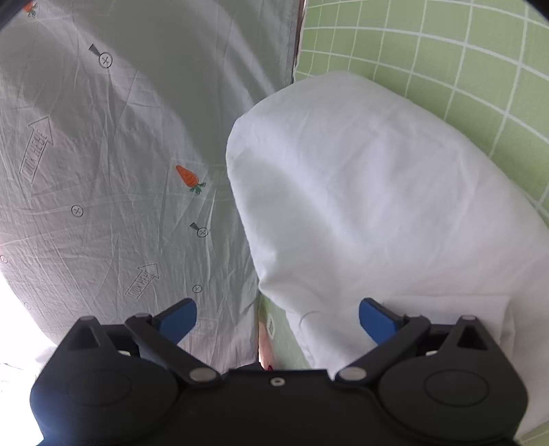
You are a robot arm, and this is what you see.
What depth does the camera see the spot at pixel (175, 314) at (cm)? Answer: 10.5 cm
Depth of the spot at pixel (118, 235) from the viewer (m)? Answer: 0.444 m
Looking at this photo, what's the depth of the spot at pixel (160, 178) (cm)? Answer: 41.6 cm
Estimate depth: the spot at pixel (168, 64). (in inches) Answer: 12.7 in
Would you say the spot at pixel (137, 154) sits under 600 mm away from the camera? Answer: Yes
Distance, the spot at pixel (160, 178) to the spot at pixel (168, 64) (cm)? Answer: 20.9 cm
